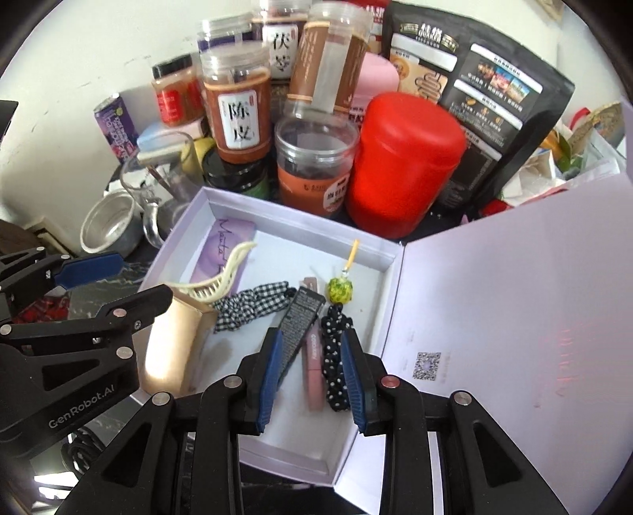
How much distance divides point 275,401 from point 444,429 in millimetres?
179

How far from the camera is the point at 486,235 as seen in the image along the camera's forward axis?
0.141m

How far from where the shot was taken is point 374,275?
0.263 m

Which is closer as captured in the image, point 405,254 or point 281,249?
point 405,254

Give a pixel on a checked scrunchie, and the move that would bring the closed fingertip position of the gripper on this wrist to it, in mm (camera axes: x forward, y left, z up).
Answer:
(253,304), offset (95, 56, 5)

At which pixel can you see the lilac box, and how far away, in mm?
(277, 215), 242 mm

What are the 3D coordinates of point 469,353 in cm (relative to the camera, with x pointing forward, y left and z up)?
(11.5, -9.2, -4.9)

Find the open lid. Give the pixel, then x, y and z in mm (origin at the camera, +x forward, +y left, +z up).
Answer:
(513,317), at (100, -113, -26)

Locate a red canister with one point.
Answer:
(402,166)

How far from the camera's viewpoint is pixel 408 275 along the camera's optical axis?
0.644ft

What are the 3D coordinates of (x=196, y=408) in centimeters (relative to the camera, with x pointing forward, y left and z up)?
(6.5, 3.8, -4.6)

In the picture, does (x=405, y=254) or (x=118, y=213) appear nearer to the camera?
(x=405, y=254)

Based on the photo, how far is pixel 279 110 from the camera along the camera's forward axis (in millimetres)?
201

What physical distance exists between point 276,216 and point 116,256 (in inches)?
6.27

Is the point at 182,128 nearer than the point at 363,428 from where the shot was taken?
No

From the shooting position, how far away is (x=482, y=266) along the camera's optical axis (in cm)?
13.5

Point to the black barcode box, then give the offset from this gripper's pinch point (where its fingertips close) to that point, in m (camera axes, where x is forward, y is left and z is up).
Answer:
[300,321], offset (0.080, 0.011, -0.007)

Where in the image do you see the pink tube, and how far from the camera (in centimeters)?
[311, 368], 20.9 centimeters

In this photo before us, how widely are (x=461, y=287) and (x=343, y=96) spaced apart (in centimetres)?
17.3

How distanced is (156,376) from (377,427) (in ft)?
0.634

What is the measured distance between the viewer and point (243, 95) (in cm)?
15.5

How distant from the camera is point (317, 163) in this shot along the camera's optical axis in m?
0.207

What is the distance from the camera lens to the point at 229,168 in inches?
8.88
